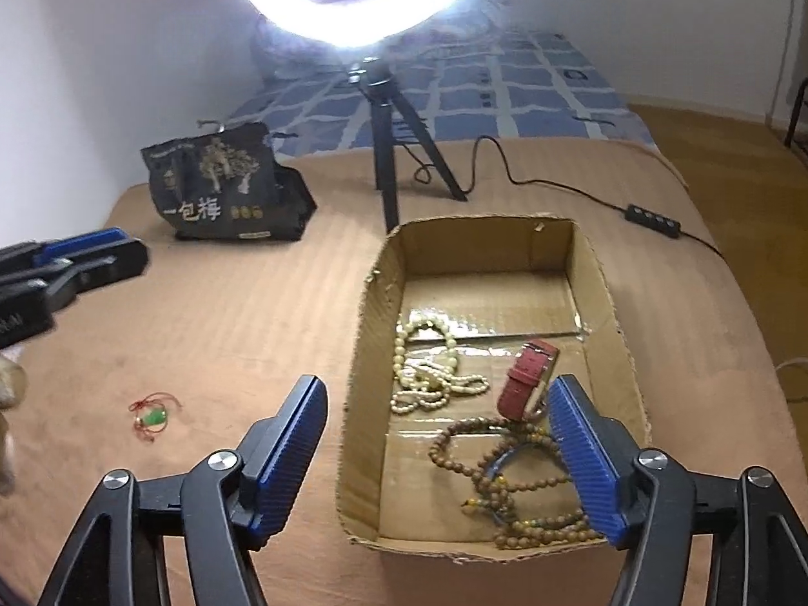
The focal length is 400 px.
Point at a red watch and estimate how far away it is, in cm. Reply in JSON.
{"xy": [525, 380], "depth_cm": 23.2}
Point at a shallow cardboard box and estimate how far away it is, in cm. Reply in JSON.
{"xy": [368, 364], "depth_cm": 26.8}
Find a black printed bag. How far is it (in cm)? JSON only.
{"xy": [220, 184], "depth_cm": 42.6}
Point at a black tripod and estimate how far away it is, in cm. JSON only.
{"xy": [380, 151], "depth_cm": 39.1}
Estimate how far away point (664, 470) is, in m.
0.068
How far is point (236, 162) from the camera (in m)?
0.405
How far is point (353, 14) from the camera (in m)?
0.304
